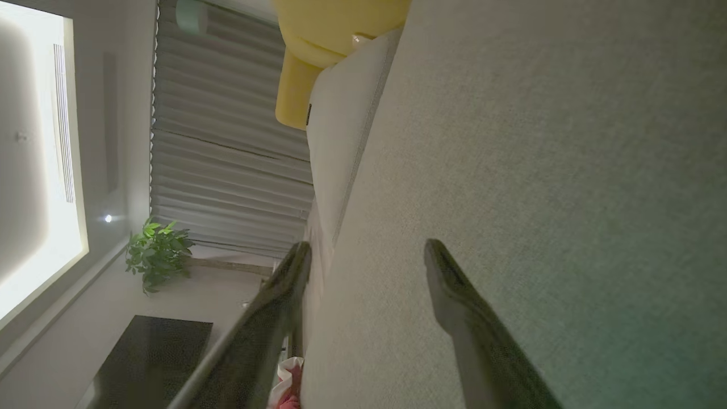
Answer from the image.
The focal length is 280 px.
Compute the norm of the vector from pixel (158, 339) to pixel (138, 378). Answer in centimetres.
~40.2 centimetres.
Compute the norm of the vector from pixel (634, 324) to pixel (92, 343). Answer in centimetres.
~357.1 centimetres.
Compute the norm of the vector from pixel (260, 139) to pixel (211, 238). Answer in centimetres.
~166.5 centimetres.
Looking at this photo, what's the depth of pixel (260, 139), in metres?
~3.645 metres.
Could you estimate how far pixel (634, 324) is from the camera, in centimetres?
~9.0 centimetres.
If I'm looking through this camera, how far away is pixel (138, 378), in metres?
~2.184 metres.
